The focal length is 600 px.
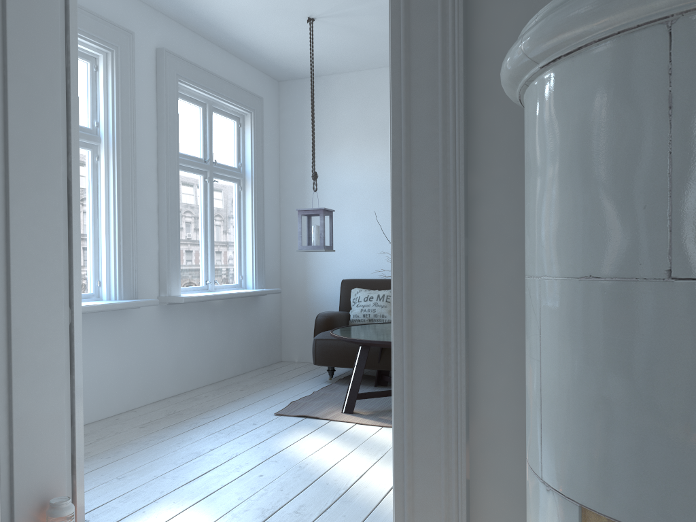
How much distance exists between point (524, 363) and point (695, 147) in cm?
75

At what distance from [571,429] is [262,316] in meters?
5.02

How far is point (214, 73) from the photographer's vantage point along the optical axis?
4887 millimetres

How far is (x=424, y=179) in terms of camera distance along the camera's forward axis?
1.39 meters

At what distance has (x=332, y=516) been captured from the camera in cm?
232

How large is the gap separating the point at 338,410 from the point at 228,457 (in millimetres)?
1080

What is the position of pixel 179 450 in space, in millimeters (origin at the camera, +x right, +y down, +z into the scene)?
(-881, 937, 3156)

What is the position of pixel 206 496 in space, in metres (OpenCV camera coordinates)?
(-0.59, 0.94, 2.54)

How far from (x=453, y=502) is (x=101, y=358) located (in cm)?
305

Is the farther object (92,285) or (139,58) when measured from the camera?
(139,58)

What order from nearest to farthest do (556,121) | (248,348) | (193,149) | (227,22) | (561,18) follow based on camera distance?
(561,18) → (556,121) → (227,22) → (193,149) → (248,348)

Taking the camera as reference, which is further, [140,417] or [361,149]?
[361,149]

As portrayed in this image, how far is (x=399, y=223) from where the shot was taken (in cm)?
142

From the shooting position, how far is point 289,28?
185 inches

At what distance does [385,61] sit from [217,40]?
59.7 inches

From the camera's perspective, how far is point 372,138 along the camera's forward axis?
5693 millimetres

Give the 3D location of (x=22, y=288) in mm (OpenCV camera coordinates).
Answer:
(-1072, 54, 1982)

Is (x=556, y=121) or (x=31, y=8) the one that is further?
(x=31, y=8)

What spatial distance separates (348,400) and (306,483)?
126 cm

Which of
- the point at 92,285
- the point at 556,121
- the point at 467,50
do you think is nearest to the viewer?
the point at 556,121

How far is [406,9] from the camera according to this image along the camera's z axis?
1398 millimetres

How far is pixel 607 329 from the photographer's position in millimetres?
793

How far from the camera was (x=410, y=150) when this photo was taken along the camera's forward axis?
55.2 inches
